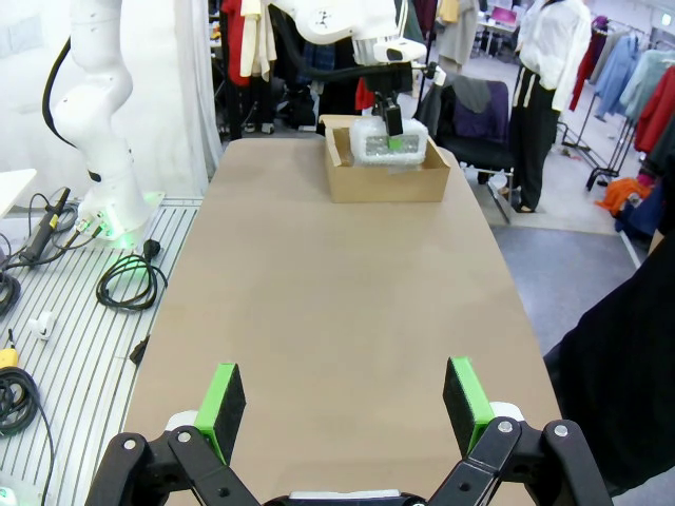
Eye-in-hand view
Say whether the bare tabletop seen at x=348, y=274 is located less than 300 mm from the camera that shot this. (Y/N)
N

Pixel x=628, y=381 or the box seen at x=386, y=174: which one is farther away from the camera?
the box seen at x=386, y=174

Which is at less depth: pixel x=353, y=137 or pixel x=190, y=171?
pixel x=353, y=137

How far is it from the box seen at x=386, y=174 over to pixel x=179, y=486? (Unit: mm)
706 mm

From the camera, how far is pixel x=473, y=303? (Unit: mm)
602 mm

which is deeper pixel x=633, y=95 or pixel x=457, y=328
pixel x=633, y=95

So how far away from us is pixel x=179, y=486 in this picture? (Unit: mm)
89 mm

